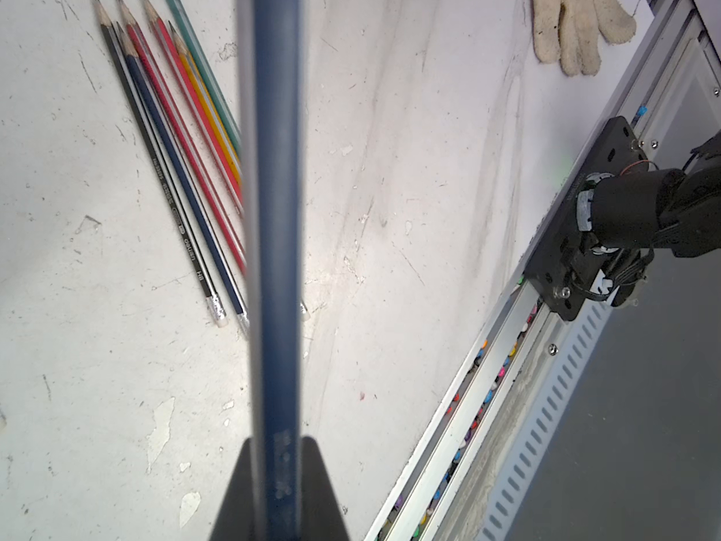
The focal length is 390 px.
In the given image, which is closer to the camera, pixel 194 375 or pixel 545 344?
pixel 194 375

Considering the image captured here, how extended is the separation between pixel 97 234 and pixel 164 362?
0.08m

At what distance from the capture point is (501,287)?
14.48 inches

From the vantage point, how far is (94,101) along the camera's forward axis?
0.597 feet

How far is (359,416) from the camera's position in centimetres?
29.0

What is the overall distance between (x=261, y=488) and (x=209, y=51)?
0.23 metres

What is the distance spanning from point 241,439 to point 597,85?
457mm

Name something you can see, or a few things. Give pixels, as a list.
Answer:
- long dark blue pencil (275, 167)

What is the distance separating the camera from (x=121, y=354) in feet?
0.65

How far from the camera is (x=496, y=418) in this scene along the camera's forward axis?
373 millimetres

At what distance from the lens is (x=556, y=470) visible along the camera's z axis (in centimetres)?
41.6

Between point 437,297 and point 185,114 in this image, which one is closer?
point 185,114

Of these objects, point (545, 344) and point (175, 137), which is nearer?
point (175, 137)

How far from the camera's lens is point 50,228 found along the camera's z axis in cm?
17.5

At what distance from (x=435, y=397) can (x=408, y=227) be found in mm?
127

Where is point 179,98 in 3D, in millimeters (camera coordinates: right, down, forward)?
(-106, -95, 207)

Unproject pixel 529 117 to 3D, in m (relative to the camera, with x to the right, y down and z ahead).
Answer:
(0.148, -0.131, 0.380)

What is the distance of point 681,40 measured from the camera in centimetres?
52.4
